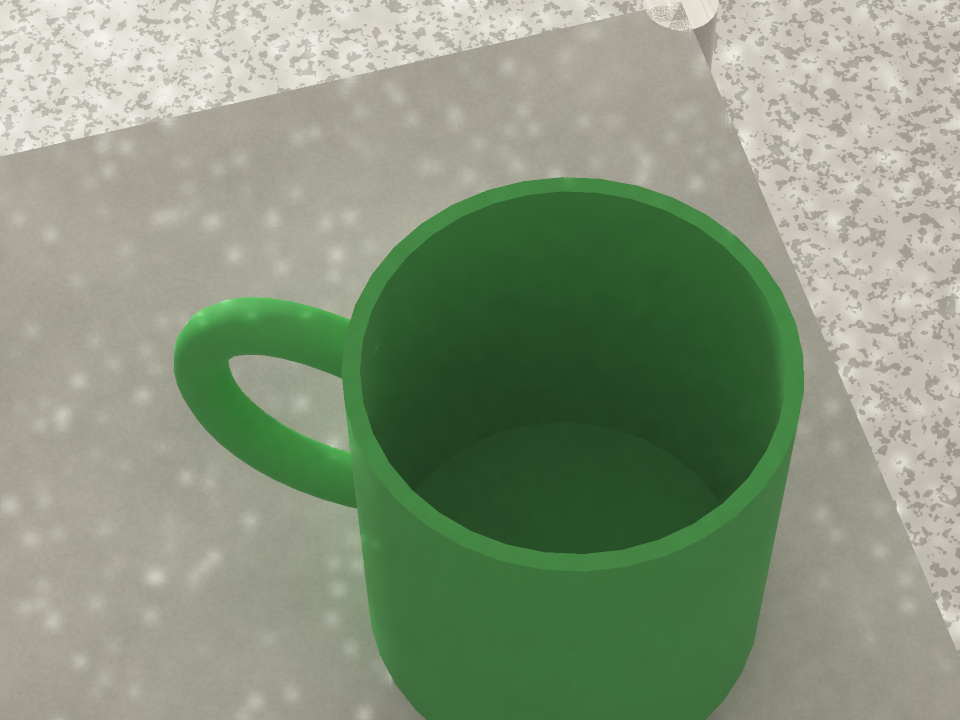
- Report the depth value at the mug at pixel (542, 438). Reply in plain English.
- About 46.9 cm.
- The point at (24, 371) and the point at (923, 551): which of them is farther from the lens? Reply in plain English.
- My answer is the point at (923, 551).
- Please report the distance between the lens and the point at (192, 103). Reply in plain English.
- It's about 133.6 cm away.
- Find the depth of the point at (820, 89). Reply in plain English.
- 133.6 cm from the camera.
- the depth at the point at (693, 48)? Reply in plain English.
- The depth is 52.6 cm.
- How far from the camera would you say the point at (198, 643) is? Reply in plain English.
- The camera is 45.1 cm from the point at (198, 643).
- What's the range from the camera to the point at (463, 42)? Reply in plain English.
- Looks like 135.7 cm.
